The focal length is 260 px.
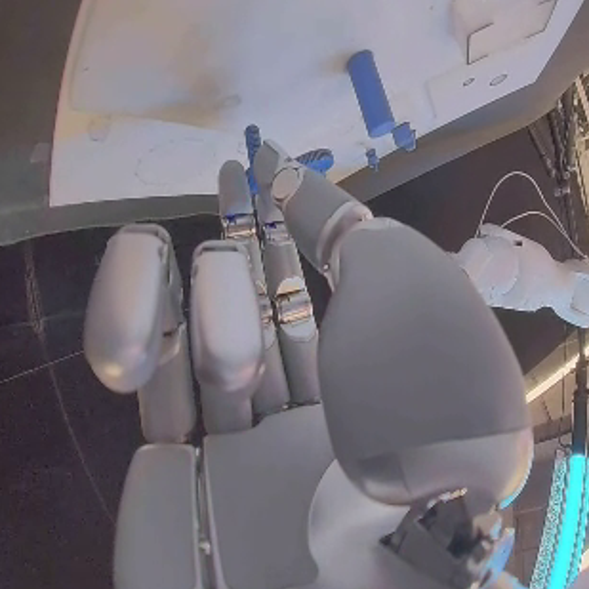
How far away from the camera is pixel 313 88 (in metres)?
0.149

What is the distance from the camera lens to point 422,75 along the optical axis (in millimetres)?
156

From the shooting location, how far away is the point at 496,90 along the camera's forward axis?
201 millimetres

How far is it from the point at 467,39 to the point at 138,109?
0.627 ft

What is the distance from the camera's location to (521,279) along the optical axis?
32.0 cm

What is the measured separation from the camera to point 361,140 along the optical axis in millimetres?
265

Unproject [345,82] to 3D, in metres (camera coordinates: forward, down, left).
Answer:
(0.151, -0.118, -0.033)

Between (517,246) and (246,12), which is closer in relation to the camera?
(246,12)

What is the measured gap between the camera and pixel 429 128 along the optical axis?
28.3cm

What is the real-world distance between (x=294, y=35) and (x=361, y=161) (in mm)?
267

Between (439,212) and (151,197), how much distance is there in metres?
0.713

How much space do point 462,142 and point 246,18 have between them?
0.539 meters

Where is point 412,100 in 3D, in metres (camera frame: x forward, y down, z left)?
(0.192, -0.144, -0.107)

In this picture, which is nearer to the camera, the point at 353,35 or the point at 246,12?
the point at 246,12

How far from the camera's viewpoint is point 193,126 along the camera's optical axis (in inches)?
5.76

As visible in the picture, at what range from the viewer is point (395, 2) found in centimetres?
8.7

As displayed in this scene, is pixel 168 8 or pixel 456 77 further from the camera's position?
pixel 456 77

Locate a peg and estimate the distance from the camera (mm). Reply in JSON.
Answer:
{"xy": [370, 92], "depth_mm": 112}
